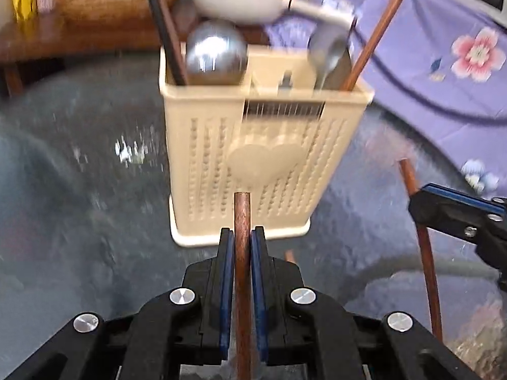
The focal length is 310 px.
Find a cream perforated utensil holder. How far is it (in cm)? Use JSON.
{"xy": [262, 148], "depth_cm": 21.0}
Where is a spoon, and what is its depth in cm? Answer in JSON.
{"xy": [328, 60], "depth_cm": 22.2}
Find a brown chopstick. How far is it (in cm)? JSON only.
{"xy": [242, 302], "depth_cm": 11.1}
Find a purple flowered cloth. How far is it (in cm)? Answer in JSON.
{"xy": [473, 67], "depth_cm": 62.8}
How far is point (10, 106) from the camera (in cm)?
39.5
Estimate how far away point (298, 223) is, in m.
0.292
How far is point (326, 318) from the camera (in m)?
0.069
